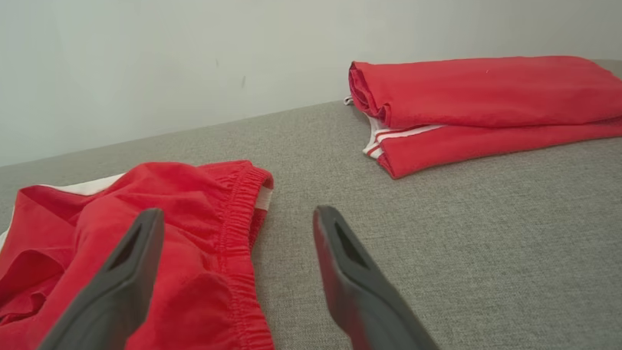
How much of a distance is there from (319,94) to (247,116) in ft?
0.362

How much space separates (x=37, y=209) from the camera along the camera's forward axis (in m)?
0.238

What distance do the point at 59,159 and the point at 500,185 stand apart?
1.454 ft

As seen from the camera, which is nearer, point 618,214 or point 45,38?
point 618,214

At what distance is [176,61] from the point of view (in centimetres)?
52.5

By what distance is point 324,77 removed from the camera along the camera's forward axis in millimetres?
550

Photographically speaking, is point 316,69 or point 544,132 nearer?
point 544,132

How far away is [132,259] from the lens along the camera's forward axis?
8.2 cm

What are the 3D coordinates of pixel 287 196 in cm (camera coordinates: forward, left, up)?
(26.1, 1.6, -1.5)

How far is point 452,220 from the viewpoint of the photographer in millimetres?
225

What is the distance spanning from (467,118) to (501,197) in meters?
0.066

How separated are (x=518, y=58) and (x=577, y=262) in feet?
0.727

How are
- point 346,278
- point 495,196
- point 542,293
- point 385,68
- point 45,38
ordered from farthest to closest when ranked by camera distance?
point 45,38 > point 385,68 > point 495,196 > point 542,293 > point 346,278

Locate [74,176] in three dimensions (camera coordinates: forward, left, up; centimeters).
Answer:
(34.2, 23.4, 0.0)

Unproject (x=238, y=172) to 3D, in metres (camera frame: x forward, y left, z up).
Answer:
(0.229, 0.045, 0.002)

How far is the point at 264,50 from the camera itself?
52.7 cm

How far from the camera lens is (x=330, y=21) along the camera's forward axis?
517mm

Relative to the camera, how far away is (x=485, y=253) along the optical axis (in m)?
0.204

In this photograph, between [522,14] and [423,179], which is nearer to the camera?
[423,179]

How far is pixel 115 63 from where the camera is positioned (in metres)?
0.519

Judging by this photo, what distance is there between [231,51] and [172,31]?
8.3 centimetres

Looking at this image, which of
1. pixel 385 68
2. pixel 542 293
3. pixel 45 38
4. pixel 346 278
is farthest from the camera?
pixel 45 38

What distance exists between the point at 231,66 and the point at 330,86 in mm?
144
